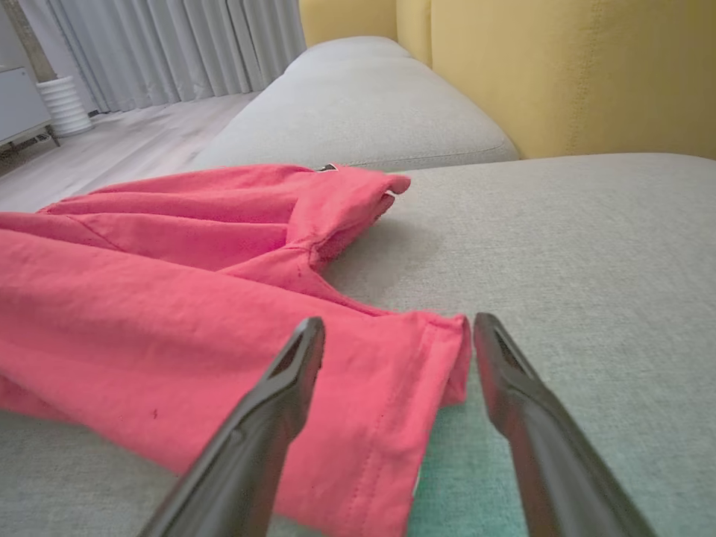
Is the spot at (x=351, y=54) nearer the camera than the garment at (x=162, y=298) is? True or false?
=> False.
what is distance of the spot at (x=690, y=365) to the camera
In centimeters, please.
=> 14.7
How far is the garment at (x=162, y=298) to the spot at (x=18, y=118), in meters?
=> 3.058
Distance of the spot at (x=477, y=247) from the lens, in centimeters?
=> 23.9
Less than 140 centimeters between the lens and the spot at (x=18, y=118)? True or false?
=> False.
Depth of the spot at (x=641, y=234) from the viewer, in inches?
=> 9.1
